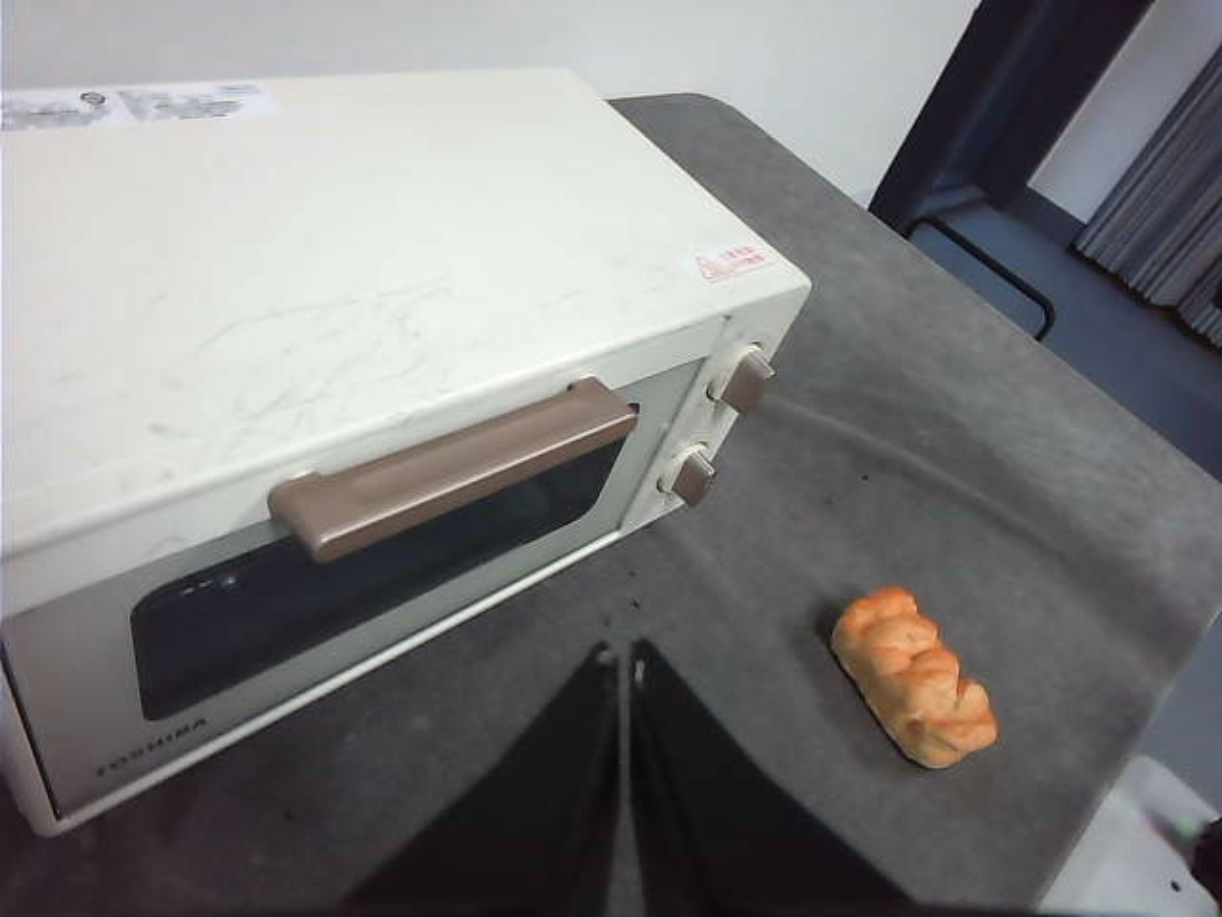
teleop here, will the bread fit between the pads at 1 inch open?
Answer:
no
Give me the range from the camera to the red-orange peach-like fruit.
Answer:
I can't see the red-orange peach-like fruit here.
